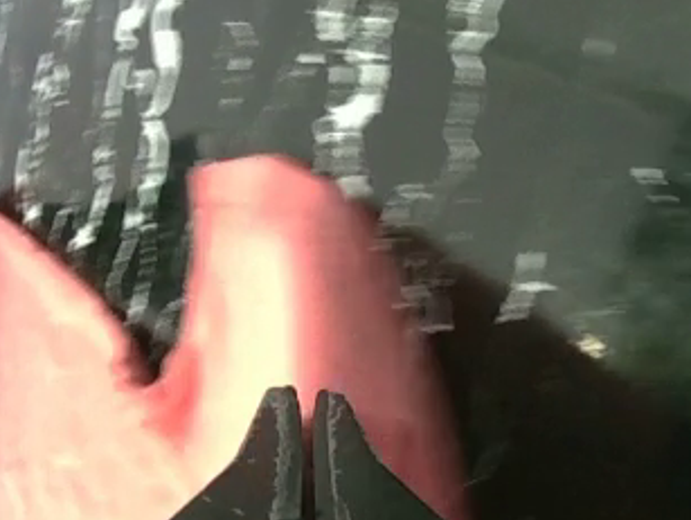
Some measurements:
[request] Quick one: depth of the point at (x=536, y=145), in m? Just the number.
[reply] 0.190
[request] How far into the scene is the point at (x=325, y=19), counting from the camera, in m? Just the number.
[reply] 0.260
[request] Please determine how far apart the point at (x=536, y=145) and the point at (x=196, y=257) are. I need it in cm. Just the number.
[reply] 13.5
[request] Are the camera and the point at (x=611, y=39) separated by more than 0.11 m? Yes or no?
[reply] yes
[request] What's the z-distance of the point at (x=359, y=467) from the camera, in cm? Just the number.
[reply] 10.5
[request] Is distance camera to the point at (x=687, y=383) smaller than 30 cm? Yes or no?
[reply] yes
